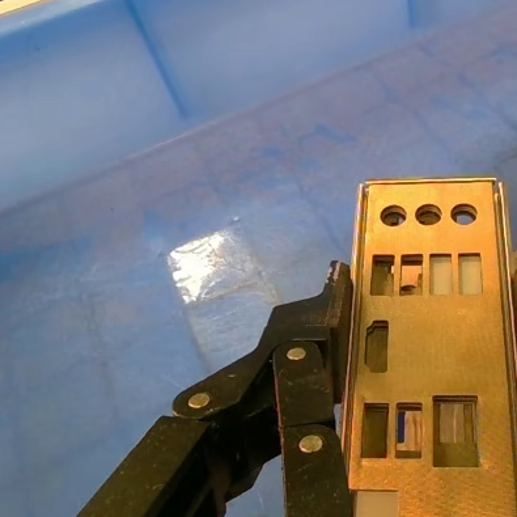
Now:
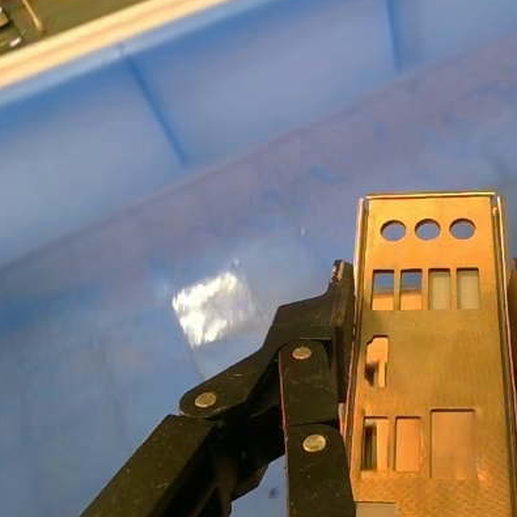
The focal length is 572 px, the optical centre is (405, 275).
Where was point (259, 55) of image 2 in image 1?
[266, 2]
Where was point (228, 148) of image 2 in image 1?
[230, 102]
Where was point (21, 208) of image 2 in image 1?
[11, 156]
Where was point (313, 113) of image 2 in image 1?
[321, 69]
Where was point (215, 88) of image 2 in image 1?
[218, 35]
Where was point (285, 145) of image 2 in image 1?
[291, 102]
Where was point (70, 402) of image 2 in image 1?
[55, 358]
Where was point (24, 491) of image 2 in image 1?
[3, 448]
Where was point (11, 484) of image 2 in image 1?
out of view
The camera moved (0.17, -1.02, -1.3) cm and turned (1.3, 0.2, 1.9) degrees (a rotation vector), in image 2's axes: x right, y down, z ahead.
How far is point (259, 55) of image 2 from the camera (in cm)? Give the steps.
Match in image 1: (266, 2)
Lens distortion: small
With the camera's turn undone = (266, 2) rotated by (-1.3, -0.2, -1.9) degrees = (257, 22)
Shift in y = 22 − 55 = -33 px
Pixels from centre = 22 − 275 = -253 px
Depth = (focal length × move down − pixels from centre × move ahead) / shift = (572 × (-1.02) − (-253) × (-1.3)) / (-33) = (-583.44 − 328.9) / (-33) = -912.34 / (-33) = 27.6 cm
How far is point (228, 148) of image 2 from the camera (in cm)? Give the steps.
Match in image 1: (230, 102)
Lens distortion: small
With the camera's turn undone = (230, 102) rotated by (-1.3, -0.2, -1.9) degrees = (224, 122)
Shift in y = 122 − 148 = -26 px
Pixels from centre = 122 − 275 = -153 px
Depth = (focal length × move down − pixels from centre × move ahead) / shift = (572 × (-1.02) − (-153) × (-1.3)) / (-26) = (-583.44 − 198.9) / (-26) = -782.34 / (-26) = 30.1 cm
